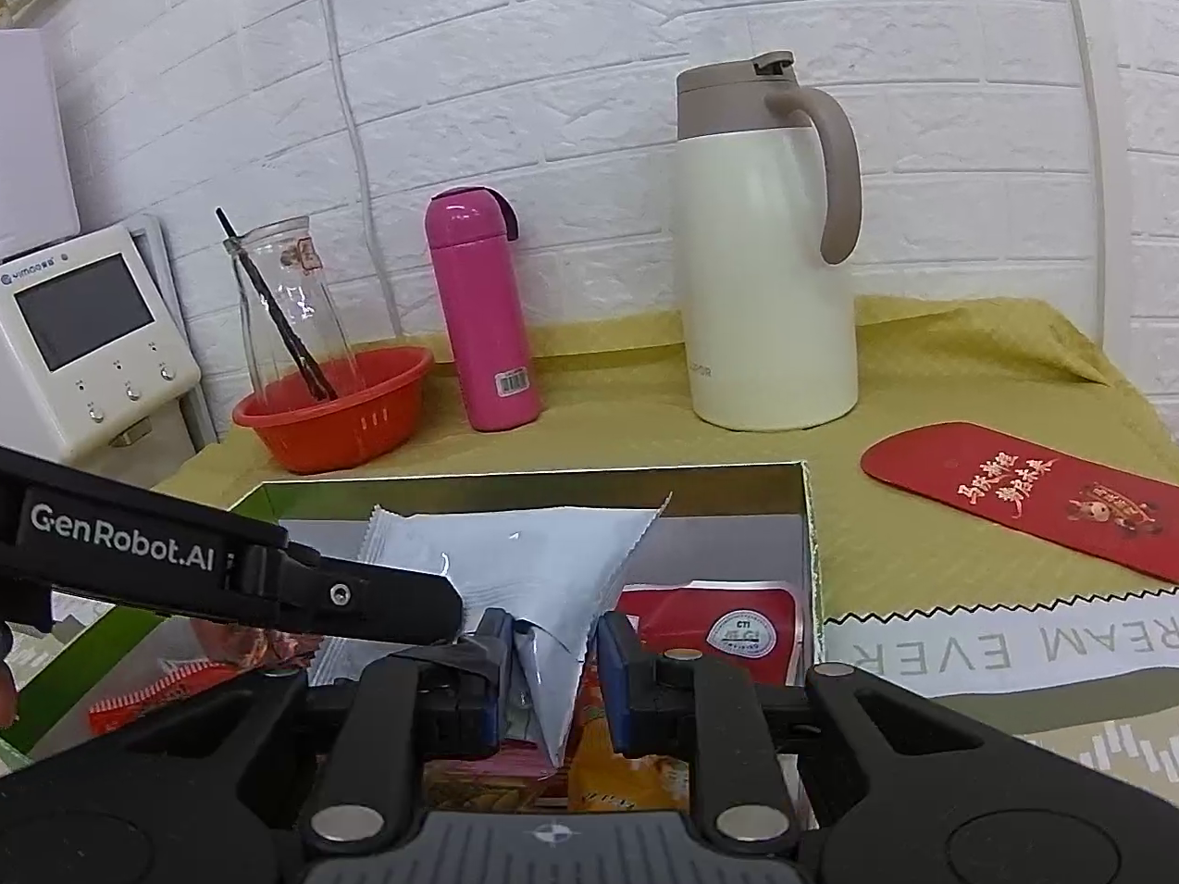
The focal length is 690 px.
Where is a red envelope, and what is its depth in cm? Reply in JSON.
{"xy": [986, 464], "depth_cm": 35.2}
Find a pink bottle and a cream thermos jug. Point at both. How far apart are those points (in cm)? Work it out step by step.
Pink bottle: pixel (467, 225), depth ≈ 51.1 cm
Cream thermos jug: pixel (765, 146), depth ≈ 40.1 cm
Difference in the image plane ≈ 20.5 cm
Depth difference = 51.1 - 40.1 = 11.0 cm
Total distance = sqrt(difference in the image plane^2 + depth difference^2) = sqrt(20.5^2 + 11.0^2) = 23.3 cm
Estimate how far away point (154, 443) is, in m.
0.71
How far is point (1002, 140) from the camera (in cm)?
43.2
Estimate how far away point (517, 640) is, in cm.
14.1
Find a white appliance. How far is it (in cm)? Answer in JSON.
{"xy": [61, 354], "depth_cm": 56.4}
